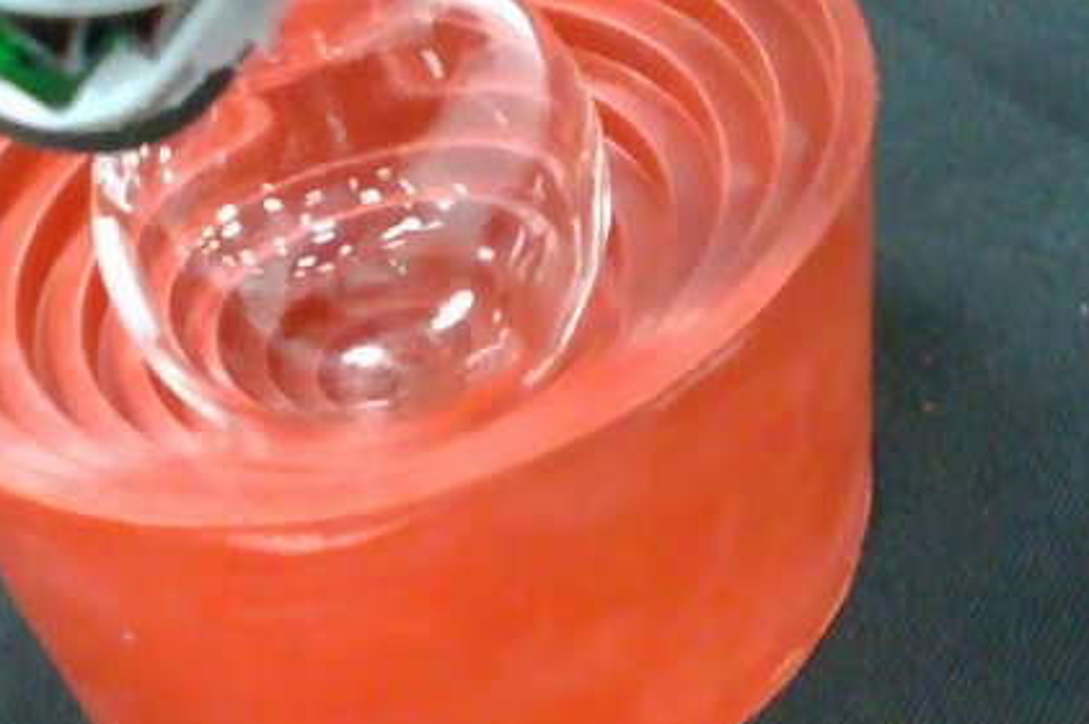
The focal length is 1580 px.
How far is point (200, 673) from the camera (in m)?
0.133
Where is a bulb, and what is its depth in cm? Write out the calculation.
Pixel: (363, 241)
Opposite edges: (202, 413), (534, 17)
Span in the image = sqrt((534 - 202)^2 + (413 - 17)^2) = 517 px
Real span: about 4.7 cm
Distance = focal length * real span / span in the image = 1580 * 4.7 / 517 = 14.4 cm
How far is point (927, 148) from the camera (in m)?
0.202
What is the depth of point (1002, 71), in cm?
20.9
